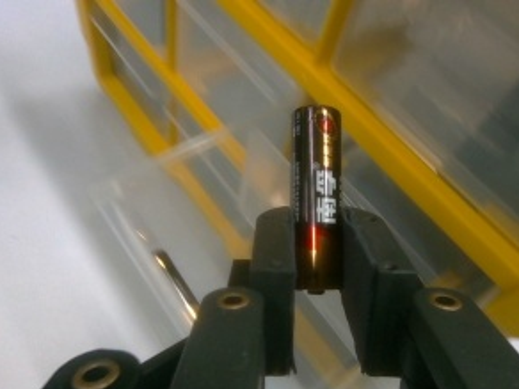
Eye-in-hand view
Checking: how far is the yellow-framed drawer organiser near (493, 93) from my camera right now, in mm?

126

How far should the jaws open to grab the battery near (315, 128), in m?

0.014

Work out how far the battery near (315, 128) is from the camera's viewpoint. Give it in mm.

119

